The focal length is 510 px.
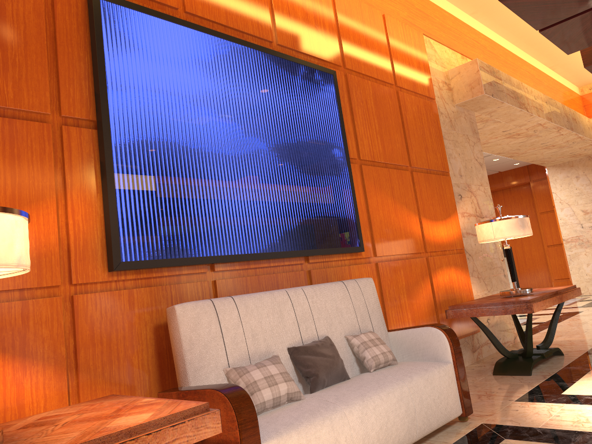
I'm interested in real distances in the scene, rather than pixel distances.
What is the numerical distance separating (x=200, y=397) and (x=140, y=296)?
0.68 m

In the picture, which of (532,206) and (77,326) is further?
(532,206)

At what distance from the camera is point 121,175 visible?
2538 millimetres

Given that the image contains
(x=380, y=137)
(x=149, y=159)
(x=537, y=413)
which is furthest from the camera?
(x=380, y=137)

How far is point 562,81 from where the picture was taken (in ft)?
32.0

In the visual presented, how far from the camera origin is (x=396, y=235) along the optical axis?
433cm

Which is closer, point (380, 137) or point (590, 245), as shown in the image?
point (380, 137)

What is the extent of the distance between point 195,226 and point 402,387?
4.59 ft

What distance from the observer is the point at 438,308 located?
4560mm

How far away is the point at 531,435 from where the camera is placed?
2.71 meters

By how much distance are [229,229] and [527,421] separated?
6.71ft

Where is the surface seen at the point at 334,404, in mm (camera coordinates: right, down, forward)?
(179, 944, 2384)

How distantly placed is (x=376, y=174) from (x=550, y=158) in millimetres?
7205

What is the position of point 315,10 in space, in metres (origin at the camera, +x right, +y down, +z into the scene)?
(0.16, -1.56, 4.17)

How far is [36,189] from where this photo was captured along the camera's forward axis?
2279mm

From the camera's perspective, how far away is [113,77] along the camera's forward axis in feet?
8.60

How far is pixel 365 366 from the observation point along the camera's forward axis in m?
2.98

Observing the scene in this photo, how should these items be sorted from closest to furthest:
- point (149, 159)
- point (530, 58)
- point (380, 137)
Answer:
point (149, 159)
point (380, 137)
point (530, 58)

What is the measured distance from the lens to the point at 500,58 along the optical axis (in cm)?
736

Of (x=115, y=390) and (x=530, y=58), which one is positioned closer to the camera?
(x=115, y=390)

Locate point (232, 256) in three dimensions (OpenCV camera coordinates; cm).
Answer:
(-36, 31, 292)

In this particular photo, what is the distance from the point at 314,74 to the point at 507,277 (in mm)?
3568

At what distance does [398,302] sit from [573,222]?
8.13 m
